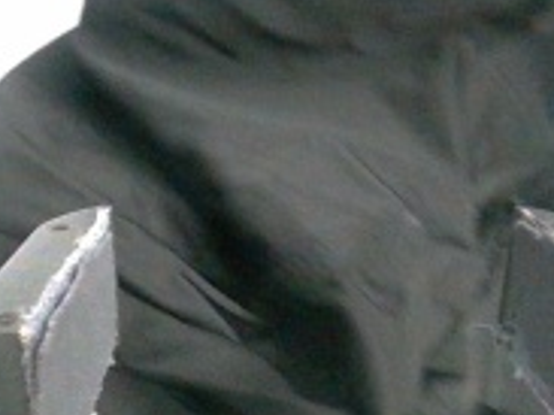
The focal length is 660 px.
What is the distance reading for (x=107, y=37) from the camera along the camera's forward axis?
7.89 inches

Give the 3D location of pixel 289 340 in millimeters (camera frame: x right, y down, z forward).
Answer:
(3, 35, 172)

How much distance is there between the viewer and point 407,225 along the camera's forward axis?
0.207 metres

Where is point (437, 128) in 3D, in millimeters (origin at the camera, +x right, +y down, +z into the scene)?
(55, -27, 230)

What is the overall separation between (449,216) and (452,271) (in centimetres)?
2.1

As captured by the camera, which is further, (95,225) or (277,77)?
(277,77)

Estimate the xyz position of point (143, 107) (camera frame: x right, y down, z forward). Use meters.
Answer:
(-0.038, -0.029, 0.187)

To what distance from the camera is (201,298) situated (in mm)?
171

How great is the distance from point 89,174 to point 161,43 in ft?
0.174

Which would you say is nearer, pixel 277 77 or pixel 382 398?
pixel 382 398

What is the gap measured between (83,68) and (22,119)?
0.079 feet

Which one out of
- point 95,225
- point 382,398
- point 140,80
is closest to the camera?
point 95,225

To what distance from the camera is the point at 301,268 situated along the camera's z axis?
0.579ft

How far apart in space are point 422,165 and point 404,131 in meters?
0.013

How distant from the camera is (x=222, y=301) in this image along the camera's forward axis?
6.88 inches

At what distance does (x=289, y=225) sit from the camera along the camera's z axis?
0.181 m

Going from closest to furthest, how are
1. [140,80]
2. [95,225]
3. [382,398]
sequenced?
[95,225] < [382,398] < [140,80]

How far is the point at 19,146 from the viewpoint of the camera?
0.561 ft

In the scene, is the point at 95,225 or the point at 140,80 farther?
the point at 140,80

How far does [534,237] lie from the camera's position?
9.4 cm

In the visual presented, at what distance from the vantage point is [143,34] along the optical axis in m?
0.205

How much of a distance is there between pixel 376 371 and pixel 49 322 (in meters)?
0.113

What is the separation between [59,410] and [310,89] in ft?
0.540
